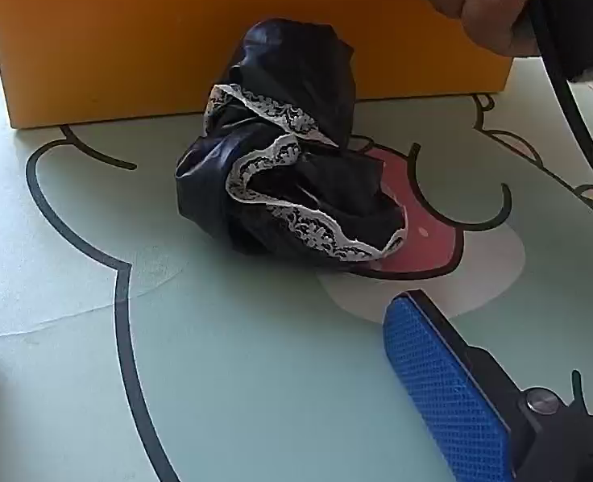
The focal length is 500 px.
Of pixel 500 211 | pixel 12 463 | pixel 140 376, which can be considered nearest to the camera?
pixel 12 463

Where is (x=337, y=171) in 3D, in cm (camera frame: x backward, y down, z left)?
(-12.7, -1.8, -1.1)

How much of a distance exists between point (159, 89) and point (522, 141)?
0.17 metres

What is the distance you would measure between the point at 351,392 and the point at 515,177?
0.13 m

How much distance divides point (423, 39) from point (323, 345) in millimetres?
145

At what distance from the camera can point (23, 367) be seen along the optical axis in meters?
0.11

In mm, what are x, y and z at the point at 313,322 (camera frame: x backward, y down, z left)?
(-133, 22, -5)

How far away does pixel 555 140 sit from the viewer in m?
0.22

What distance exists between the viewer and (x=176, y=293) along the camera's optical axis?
0.431 ft

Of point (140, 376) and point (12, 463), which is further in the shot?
point (140, 376)

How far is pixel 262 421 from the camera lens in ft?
0.36

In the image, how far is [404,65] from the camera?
0.21 m

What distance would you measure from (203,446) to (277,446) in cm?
1.7

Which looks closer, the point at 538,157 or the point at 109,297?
the point at 109,297

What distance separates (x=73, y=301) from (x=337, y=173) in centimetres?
7.8

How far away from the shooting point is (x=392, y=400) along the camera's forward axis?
119 mm

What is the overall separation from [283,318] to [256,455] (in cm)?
3.9

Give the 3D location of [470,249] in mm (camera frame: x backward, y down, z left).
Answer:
(-162, 4, -60)

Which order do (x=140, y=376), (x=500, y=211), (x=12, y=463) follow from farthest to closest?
(x=500, y=211) > (x=140, y=376) > (x=12, y=463)

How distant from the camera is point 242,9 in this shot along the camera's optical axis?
0.16 m

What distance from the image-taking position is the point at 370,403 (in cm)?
11.8

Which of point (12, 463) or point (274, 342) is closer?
point (12, 463)

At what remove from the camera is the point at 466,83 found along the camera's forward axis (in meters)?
0.23
